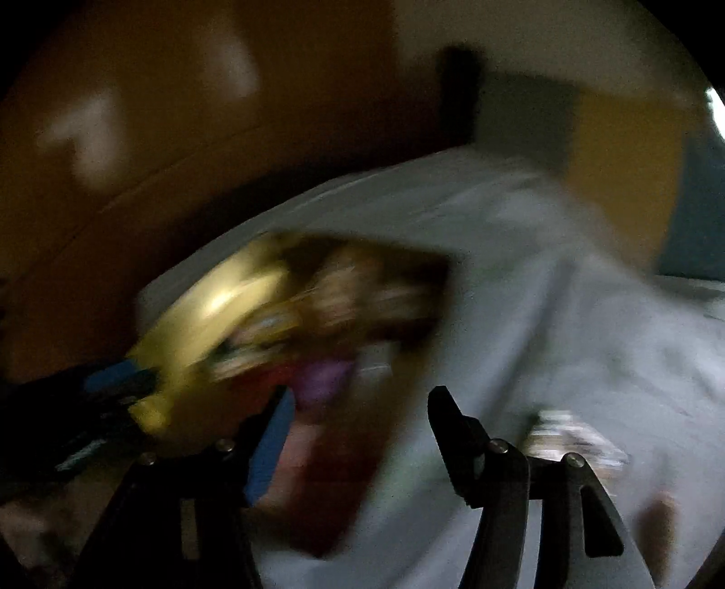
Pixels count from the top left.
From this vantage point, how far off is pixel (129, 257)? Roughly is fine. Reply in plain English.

Pixel (129, 257) sits about 0.62 m away.

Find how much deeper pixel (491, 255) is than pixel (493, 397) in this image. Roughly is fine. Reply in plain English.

0.14 m behind.

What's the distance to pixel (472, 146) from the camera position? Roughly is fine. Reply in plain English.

0.81 m or so.

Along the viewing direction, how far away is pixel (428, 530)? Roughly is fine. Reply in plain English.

That's 0.14 m.

